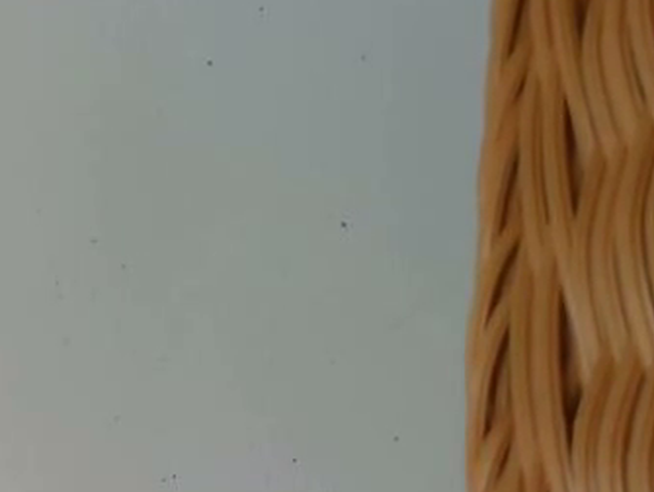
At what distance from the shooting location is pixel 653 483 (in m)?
0.112

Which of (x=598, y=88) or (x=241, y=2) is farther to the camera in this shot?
(x=241, y=2)

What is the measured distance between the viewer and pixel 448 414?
0.974ft

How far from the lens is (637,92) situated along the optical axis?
132 mm

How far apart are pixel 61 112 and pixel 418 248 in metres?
0.096

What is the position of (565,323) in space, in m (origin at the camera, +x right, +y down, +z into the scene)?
(0.027, 0.009, 0.138)

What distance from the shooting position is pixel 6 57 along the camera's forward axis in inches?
11.88

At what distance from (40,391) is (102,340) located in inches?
0.78

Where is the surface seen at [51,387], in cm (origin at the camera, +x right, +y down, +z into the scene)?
(-6.7, 3.4, 28.5)

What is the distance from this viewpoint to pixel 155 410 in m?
0.289

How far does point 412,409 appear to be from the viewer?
294mm

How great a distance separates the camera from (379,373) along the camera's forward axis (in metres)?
0.293

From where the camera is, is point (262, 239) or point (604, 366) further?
point (262, 239)

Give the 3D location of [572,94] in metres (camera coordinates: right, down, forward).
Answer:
(0.028, -0.017, 0.144)

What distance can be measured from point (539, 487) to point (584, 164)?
0.037 metres

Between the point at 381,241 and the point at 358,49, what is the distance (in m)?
0.047

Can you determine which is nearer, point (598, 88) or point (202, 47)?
point (598, 88)

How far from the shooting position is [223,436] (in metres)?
0.290

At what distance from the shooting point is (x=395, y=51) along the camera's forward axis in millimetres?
297

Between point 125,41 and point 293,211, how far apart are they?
0.062 metres

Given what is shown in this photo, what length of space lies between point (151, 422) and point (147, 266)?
39 mm
